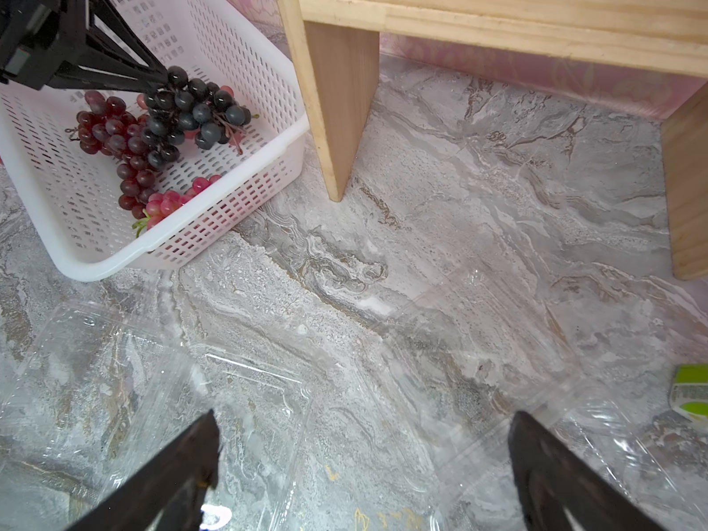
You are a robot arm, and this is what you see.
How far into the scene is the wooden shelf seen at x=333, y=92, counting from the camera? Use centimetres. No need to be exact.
26
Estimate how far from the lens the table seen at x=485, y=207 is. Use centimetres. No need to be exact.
35
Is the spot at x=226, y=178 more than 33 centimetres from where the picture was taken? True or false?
false
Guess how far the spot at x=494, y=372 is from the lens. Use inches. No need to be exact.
12
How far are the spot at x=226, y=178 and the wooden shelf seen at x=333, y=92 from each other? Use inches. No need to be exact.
5
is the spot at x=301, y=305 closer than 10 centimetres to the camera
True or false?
false
